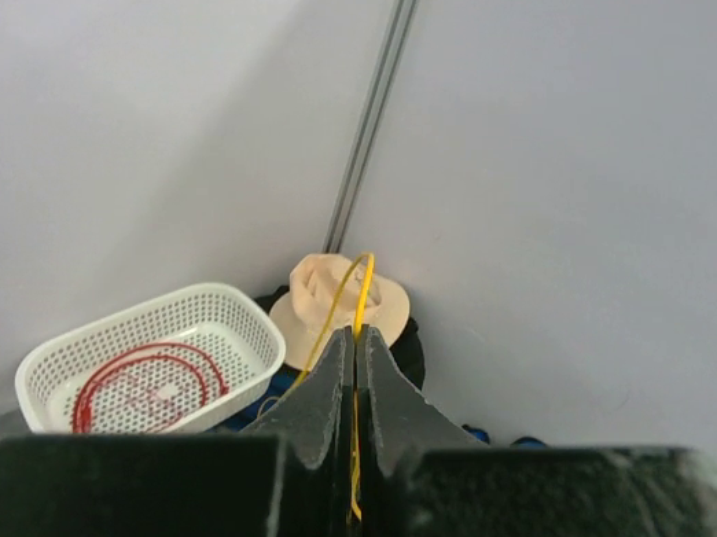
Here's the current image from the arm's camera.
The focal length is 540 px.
the point at (x=589, y=379) observed depth = 840 millimetres
camera distance difference the point at (x=492, y=221) vs the point at (x=210, y=114) = 120 millimetres
camera depth of the point at (x=640, y=203) = 729 millimetres
the point at (x=517, y=224) camera range = 861 millimetres
distance from camera to the point at (x=300, y=157) = 952 millimetres
estimated depth of the point at (x=142, y=209) = 785 millimetres
distance the point at (x=517, y=224) to the point at (x=142, y=209) = 575 millimetres
